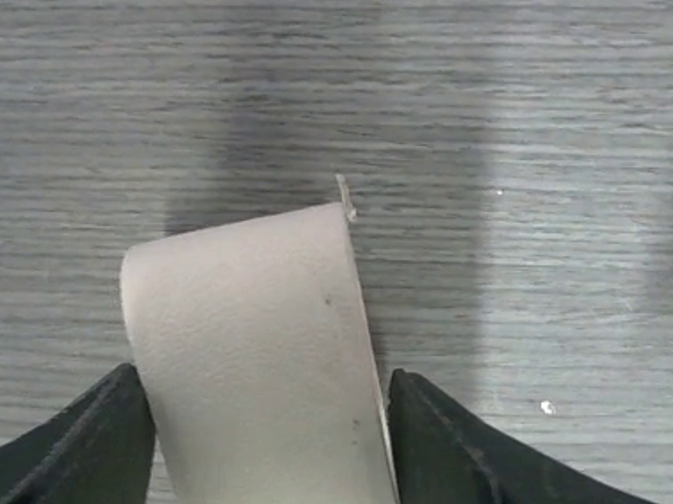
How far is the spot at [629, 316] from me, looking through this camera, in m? 0.158 meters
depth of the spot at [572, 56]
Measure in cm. 14.6 centimeters
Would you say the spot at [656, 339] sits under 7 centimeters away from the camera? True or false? False
